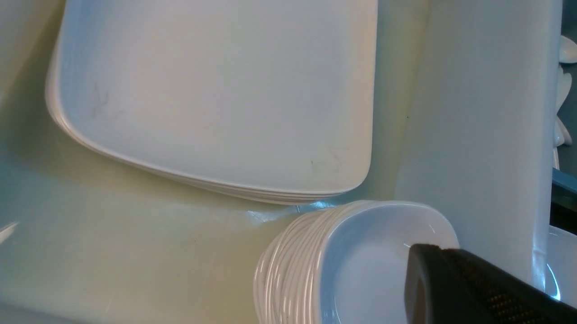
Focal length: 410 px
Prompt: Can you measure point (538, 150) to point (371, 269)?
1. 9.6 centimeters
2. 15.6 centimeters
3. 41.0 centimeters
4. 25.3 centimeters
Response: 2

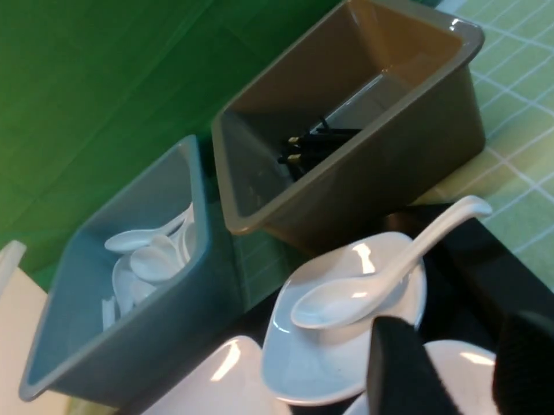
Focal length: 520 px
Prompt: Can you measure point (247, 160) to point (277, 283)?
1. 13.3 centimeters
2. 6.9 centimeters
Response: 1

